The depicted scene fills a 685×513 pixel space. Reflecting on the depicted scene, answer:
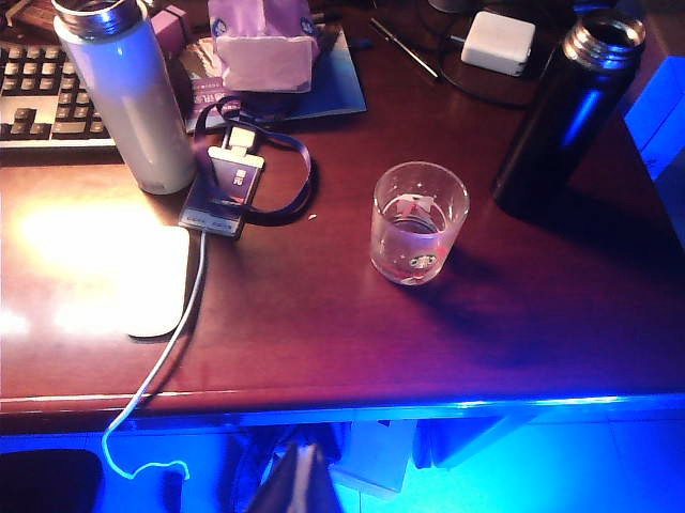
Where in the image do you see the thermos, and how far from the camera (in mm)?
[562, 112], 393 mm

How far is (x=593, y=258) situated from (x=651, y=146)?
367mm

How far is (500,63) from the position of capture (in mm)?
607

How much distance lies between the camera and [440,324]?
0.445m

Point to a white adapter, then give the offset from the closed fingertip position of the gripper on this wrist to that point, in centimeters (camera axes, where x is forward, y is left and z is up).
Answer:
[498,44], offset (51.0, -19.1, 30.3)

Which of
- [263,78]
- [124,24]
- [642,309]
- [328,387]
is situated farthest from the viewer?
[263,78]

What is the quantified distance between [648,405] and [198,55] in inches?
24.41

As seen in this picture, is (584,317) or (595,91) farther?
(584,317)

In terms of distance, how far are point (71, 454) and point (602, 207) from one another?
0.732m

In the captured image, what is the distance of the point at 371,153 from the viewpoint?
54.2 cm

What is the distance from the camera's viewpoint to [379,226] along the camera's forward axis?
40.6 cm

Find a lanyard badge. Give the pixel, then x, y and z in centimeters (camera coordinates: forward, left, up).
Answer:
(226, 187), at (50.6, 13.0, 7.3)

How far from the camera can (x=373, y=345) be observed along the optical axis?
0.433 meters

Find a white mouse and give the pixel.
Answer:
(155, 282)

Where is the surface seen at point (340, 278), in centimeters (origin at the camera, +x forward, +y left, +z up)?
(46.4, 1.0, -2.0)

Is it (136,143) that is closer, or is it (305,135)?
(136,143)

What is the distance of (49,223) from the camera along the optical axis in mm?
482

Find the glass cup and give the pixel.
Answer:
(417,223)

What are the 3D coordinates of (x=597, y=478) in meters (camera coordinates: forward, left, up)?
(1.140, -0.575, -0.516)

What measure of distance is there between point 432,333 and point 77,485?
1.737 feet

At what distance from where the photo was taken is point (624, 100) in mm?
686

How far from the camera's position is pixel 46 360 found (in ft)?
1.359
